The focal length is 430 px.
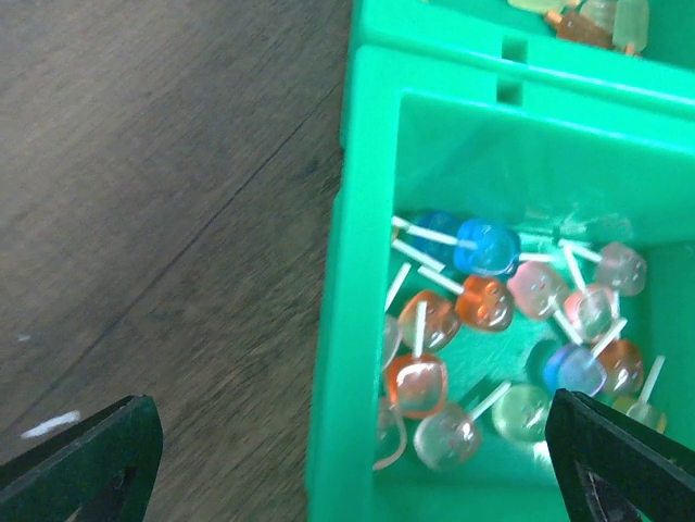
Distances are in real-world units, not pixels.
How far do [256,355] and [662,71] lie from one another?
14.3 centimetres

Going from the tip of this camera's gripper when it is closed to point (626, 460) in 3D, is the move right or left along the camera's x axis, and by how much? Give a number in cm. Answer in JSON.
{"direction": "right", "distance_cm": 4.4}

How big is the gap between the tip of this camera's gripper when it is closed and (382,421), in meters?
0.05

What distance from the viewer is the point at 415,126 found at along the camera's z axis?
101mm

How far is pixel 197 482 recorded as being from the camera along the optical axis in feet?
0.46

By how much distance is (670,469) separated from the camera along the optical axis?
0.197ft

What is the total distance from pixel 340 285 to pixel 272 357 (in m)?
0.08

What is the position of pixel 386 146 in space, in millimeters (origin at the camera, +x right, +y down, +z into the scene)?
(7, -24, 86)

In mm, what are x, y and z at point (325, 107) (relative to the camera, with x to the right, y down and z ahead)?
(-11, -62, 168)

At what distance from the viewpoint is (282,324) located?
153 millimetres

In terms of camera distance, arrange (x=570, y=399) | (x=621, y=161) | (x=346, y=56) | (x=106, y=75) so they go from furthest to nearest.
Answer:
(x=346, y=56) > (x=106, y=75) > (x=621, y=161) > (x=570, y=399)

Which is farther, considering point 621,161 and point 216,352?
point 216,352

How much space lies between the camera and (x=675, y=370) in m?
0.17

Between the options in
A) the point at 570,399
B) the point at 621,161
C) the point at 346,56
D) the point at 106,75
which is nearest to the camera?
the point at 570,399

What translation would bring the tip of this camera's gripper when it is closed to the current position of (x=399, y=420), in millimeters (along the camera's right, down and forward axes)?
(16, 19, 51)

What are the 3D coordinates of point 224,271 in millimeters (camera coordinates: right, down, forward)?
(-45, 2, 151)

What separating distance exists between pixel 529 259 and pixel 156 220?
0.464 feet

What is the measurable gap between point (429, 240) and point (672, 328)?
111 millimetres

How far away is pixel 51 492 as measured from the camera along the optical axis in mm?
62

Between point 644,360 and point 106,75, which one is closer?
point 106,75

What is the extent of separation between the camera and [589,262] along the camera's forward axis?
0.18 metres

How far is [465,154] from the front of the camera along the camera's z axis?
4.45 inches

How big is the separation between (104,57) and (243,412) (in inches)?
5.39

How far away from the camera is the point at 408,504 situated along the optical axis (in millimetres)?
144

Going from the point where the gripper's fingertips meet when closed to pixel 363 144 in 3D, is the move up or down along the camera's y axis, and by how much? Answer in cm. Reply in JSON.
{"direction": "up", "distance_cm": 5.9}

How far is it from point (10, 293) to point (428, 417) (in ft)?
0.48
